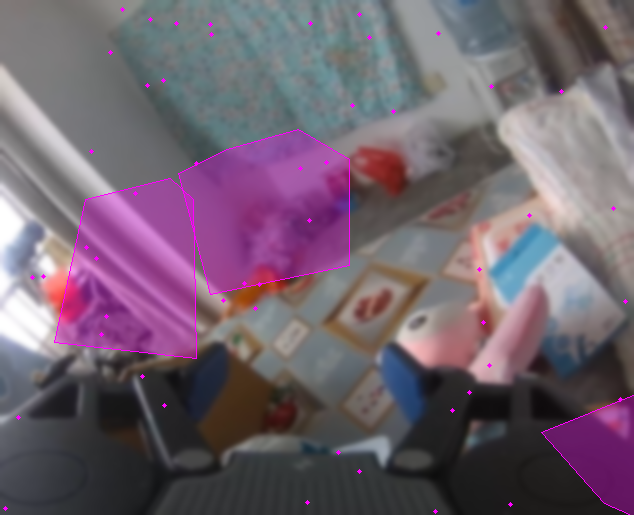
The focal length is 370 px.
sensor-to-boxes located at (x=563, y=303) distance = 0.26 meters
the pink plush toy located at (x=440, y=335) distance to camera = 0.31 meters
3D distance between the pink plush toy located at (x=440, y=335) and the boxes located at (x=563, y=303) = 0.11 meters
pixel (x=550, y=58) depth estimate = 1.17 meters
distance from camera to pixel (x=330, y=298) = 0.63 meters
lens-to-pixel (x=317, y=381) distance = 0.51 meters
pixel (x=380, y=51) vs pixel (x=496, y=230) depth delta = 1.15 meters
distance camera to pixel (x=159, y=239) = 1.71 meters
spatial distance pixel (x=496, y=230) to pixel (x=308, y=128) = 1.63 meters
